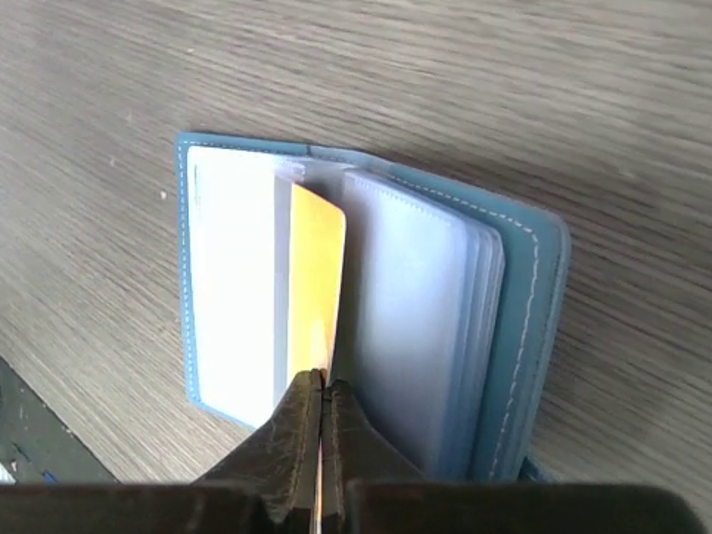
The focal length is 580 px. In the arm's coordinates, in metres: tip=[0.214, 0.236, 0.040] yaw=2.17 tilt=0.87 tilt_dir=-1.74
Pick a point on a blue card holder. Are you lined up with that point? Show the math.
Blue card holder: at (534, 235)
Spot straight below the gripper: (382, 359)
Gap right in the image ≈ 0.050 m
Gap up in the image ≈ 0.045 m
Image right, in the arm's axes = (cos(yaw), sin(yaw)) = (cos(2.17), sin(2.17)) = (-0.564, 0.826)
Image up, in the arm's axes = (-sin(yaw), cos(yaw)) = (-0.826, -0.564)
Move = gap right · image right + gap up · image up = 0.050 · (-0.564, 0.826) + 0.045 · (-0.826, -0.564) = (-0.065, 0.016) m
Goal = tip + move = (0.214, 0.236) + (-0.065, 0.016) = (0.149, 0.252) m
Length of the move = √((-0.065)² + 0.016²) = 0.067 m
Lined up (within 0.02 m)? 0.067 ≥ 0.02, so no
